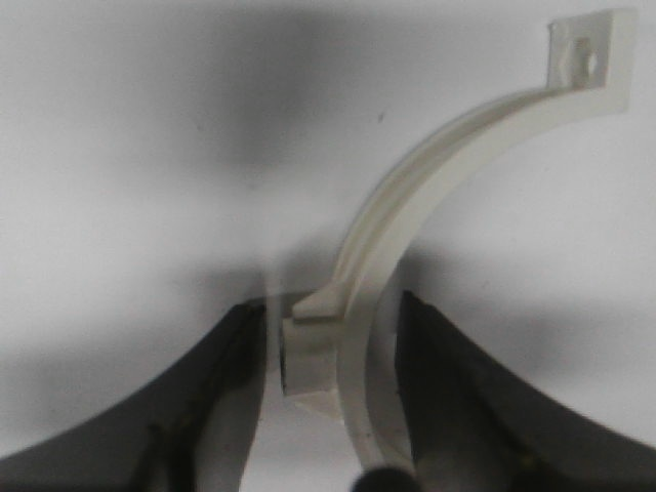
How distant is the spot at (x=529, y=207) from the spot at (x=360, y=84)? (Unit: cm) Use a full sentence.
The distance of the spot at (x=360, y=84) from the spot at (x=529, y=207) is about 6 cm.
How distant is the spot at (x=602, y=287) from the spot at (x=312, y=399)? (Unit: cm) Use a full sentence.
The distance of the spot at (x=312, y=399) from the spot at (x=602, y=287) is about 9 cm.
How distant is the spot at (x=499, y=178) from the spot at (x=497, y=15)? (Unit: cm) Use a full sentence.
The distance of the spot at (x=497, y=15) from the spot at (x=499, y=178) is about 4 cm.
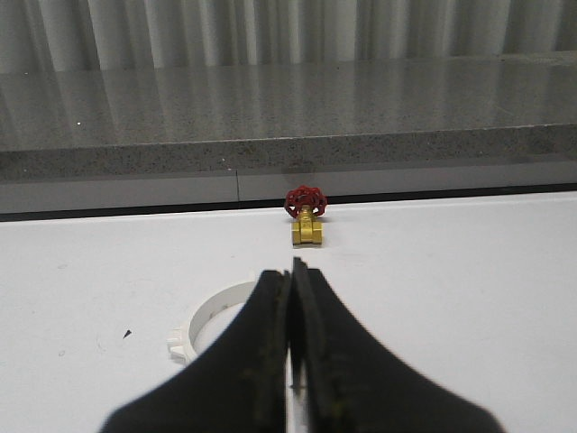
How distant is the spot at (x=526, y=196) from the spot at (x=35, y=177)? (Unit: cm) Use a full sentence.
The distance of the spot at (x=35, y=177) from the spot at (x=526, y=196) is about 64 cm.
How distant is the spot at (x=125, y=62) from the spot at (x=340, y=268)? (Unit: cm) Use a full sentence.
The distance of the spot at (x=340, y=268) from the spot at (x=125, y=62) is about 87 cm.
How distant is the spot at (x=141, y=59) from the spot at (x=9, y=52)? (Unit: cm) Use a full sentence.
The distance of the spot at (x=9, y=52) from the spot at (x=141, y=59) is about 31 cm.
